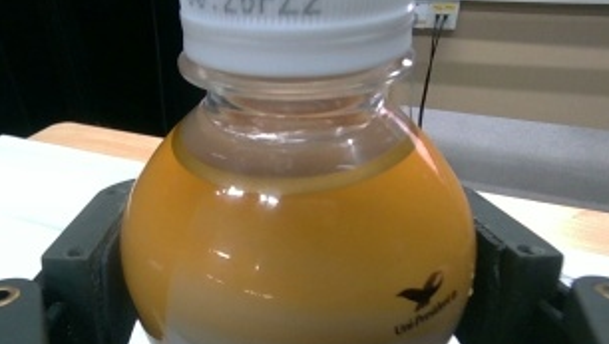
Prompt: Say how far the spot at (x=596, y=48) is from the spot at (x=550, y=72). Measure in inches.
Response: They're about 4.5 inches apart.

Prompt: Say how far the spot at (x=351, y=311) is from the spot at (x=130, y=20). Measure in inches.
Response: They're about 57.2 inches apart.

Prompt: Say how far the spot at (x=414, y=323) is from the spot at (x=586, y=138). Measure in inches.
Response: They're about 93.8 inches apart.

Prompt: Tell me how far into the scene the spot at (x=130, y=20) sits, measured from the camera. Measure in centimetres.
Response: Looks like 131.7 centimetres.

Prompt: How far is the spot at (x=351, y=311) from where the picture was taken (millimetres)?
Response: Around 64 millimetres.

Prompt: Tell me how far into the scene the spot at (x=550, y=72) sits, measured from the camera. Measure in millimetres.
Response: Around 1359 millimetres.

